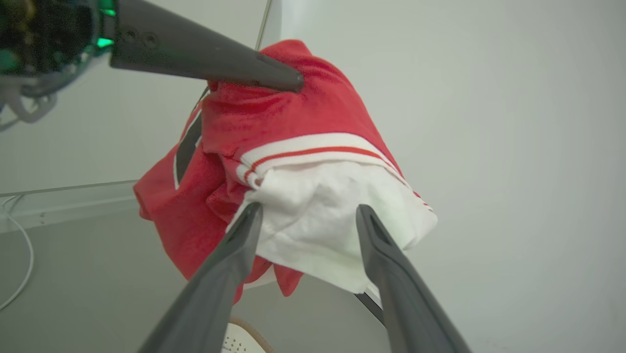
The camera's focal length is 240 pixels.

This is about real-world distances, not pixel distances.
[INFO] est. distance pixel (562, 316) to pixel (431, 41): 65.5 centimetres.
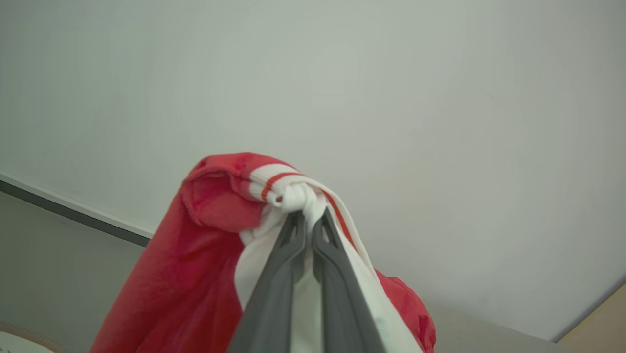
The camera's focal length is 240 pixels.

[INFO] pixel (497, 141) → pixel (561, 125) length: 18.5 centimetres.
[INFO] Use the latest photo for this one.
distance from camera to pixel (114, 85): 57.5 centimetres.
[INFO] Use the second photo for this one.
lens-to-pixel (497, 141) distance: 62.5 centimetres.
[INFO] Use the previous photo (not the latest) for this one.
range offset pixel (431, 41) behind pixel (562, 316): 10.9 centimetres.
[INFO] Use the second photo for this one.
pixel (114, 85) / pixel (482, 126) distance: 95.1 centimetres.
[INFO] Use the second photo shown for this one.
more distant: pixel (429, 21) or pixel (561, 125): Pixel (561, 125).
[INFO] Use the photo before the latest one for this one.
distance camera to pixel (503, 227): 46.7 centimetres.
